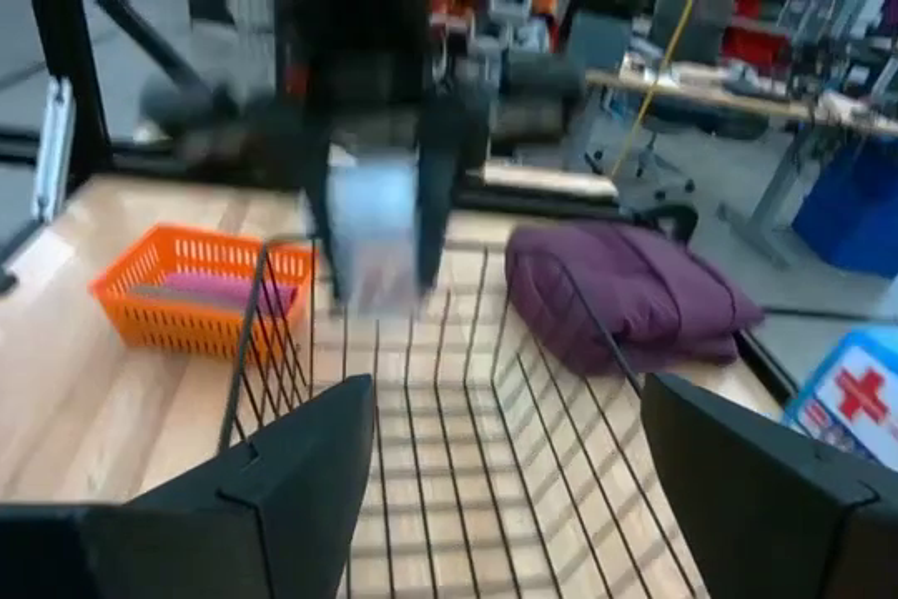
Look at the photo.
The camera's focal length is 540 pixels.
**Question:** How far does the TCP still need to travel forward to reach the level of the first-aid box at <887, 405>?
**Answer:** 22.0 centimeters ahead.

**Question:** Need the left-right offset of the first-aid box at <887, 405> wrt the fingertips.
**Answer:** Close to 28.3 centimeters to the right.

